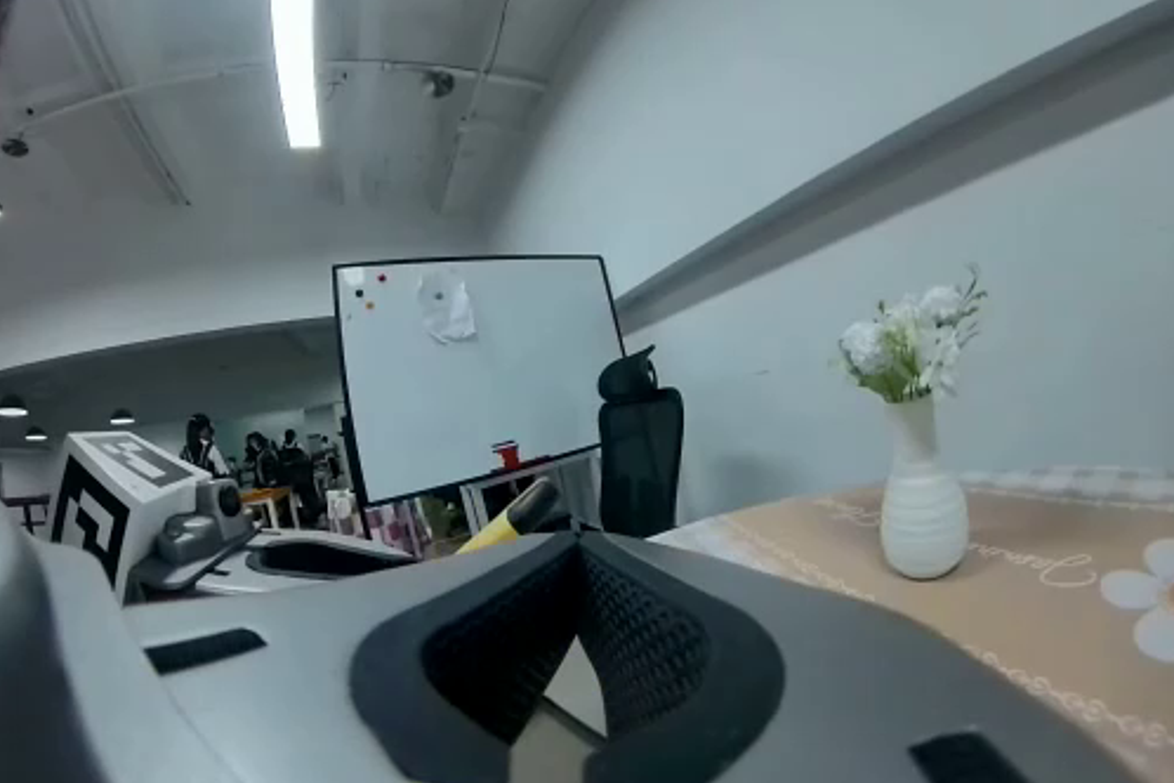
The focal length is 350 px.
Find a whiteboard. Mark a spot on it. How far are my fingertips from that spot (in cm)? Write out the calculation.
Where the fingertips would meet: pixel (565, 534), depth ≈ 10.7 cm
Whiteboard: pixel (472, 371), depth ≈ 134.0 cm
Forward = object depth − fingertip depth = 134.0 − 10.7 = 123.3 cm
Right of the fingertips ≈ -43.6 cm
Down from the fingertips ≈ -3.5 cm
Total distance = √(forward² + right² + down²) = √(123.3² + (-43.6)² + (-3.5)²) = 130.8 cm
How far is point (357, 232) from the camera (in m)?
2.80
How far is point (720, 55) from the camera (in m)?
0.96
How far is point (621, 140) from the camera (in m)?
1.49
